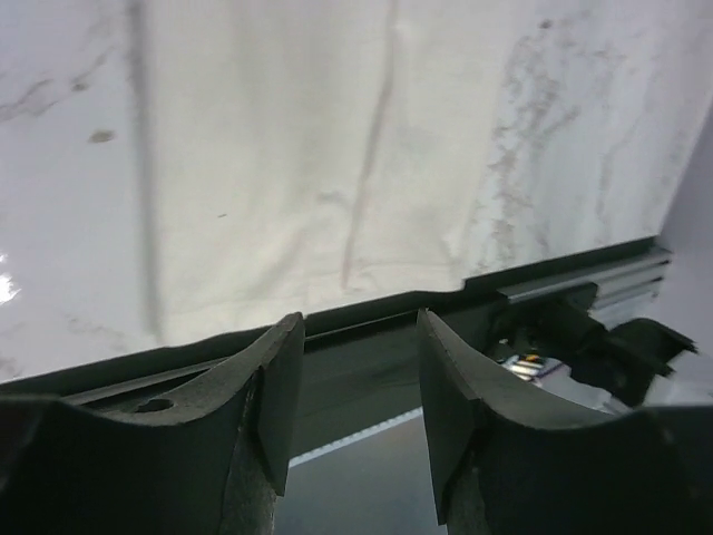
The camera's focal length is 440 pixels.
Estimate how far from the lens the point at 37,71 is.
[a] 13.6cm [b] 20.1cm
[b] 20.1cm
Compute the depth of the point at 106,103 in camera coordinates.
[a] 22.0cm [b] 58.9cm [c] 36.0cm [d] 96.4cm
[a] 22.0cm
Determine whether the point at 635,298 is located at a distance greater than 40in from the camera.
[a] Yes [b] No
[b] No
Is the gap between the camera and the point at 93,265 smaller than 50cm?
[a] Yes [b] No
[a] Yes
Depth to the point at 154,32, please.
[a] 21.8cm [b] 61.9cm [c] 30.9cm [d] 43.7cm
[a] 21.8cm
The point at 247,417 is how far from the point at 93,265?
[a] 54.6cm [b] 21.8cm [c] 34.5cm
[b] 21.8cm
